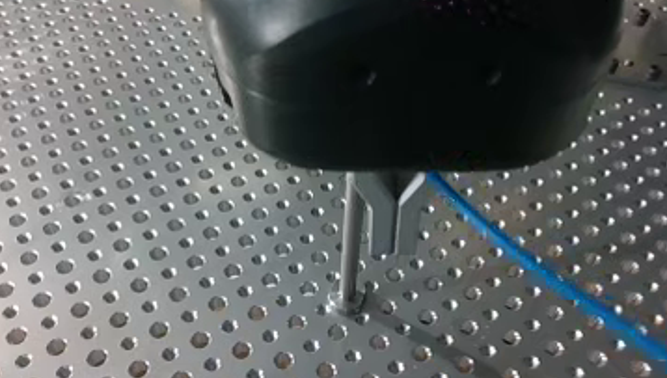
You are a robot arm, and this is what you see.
Query: How far is the surface at (250, 202) from me, looking through this camera? Reply in plain English.
Result: About 32.0 cm from the camera.
Query: How far is the surface at (287, 259) from me, looking through this camera? Reply in plain English.
Result: About 29.4 cm from the camera.
Query: How far is the surface at (621, 157) from me, looking through this camera? Reply in plain English.
Result: About 35.4 cm from the camera.
Query: How far is the surface at (218, 133) from me, looking through this camera? Reply in plain English.
Result: About 35.8 cm from the camera.
Query: How far is the surface at (474, 295) from me, looking through this camera? Reply in plain English.
Result: About 28.5 cm from the camera.
Query: How far is the surface at (194, 369) from me, looking through this camera? Reply in plain English.
Result: About 25.1 cm from the camera.
Query: Give me the range from the camera to the surface at (4, 30). Reply in plain English.
Result: Its depth is about 42.4 cm.
Query: From the surface at (287, 259), how far is the surface at (218, 133)? Reply in plain English.
Result: I get 10.8 cm.
